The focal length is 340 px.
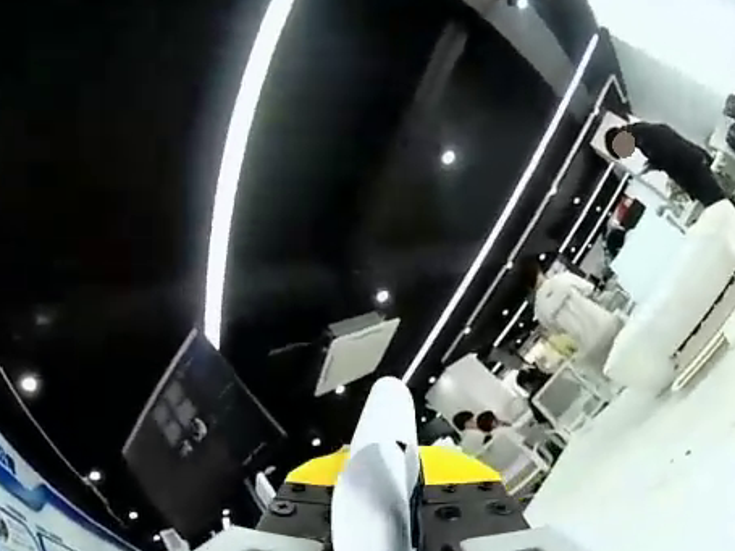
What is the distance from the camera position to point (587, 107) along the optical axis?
3883mm

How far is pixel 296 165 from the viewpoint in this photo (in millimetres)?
2287

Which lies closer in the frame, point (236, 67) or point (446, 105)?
point (236, 67)

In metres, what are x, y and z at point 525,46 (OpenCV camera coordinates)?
(1.511, -2.324, 2.553)

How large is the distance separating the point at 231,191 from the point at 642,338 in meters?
1.772

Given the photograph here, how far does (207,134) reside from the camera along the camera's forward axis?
183.0 centimetres

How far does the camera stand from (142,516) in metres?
3.130

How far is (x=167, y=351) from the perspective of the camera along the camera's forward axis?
2480mm

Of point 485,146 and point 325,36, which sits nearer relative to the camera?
point 325,36

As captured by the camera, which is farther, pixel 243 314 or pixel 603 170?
pixel 603 170

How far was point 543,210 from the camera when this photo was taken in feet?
16.251

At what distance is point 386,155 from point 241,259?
141.3 cm

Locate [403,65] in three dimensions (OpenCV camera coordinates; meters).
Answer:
(0.236, -1.565, 2.176)

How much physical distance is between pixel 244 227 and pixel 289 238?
417 millimetres

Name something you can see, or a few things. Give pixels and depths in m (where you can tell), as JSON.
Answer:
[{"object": "dark monitor", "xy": [196, 414], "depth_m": 0.730}, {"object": "white box-like machine", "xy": [688, 307]}]

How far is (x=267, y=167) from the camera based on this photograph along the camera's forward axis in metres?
2.157

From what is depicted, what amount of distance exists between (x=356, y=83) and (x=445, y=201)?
1705mm

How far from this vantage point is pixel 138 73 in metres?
1.334
